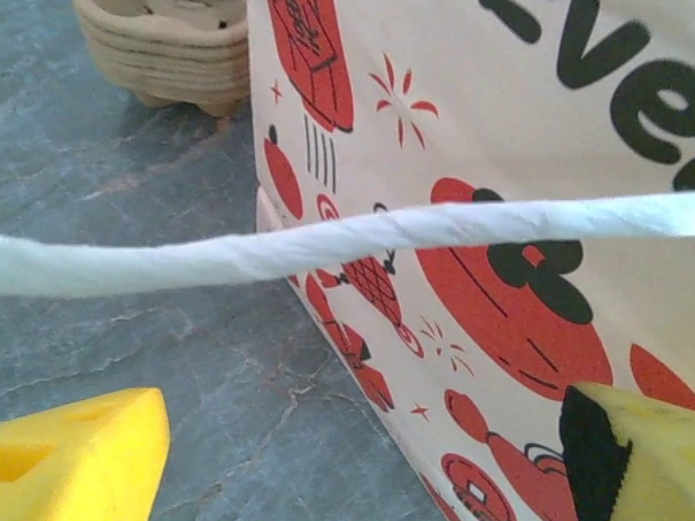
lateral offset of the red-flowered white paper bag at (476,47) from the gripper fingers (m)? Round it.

Approximately 0.02 m right.

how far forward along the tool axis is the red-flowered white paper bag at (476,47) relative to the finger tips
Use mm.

About 24 mm.

